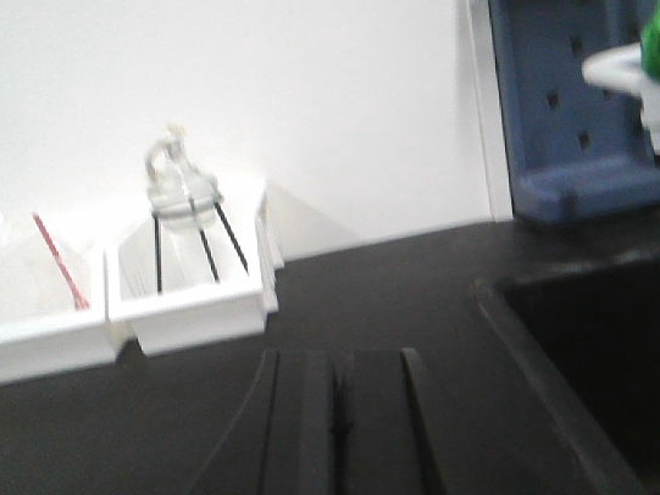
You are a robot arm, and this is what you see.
> Check whether the distance from the camera to the spot at pixel (471, 362) is below 1 meter. Write 1 for yes and 0 for no.
1
> what depth is the sink located at (609, 377) at
About 0.638 meters
> the depth at the spot at pixel (83, 168)?
About 0.775 meters
> How much distance separates the camera from the blue rack located at (566, 96)?
About 0.736 meters
> In the actual world, the sink located at (609, 377) is how far from the blue rack located at (566, 96)?
About 0.338 meters
> Measure the spot at pixel (426, 54) to the spot at pixel (655, 379), straight line.
About 0.453 meters
> Based on this photo, what's the distance between the spot at pixel (493, 133) and the spot at pixel (110, 290)?
About 0.496 meters
> Estimate how far from the lens the spot at pixel (541, 457) is.
About 0.379 meters
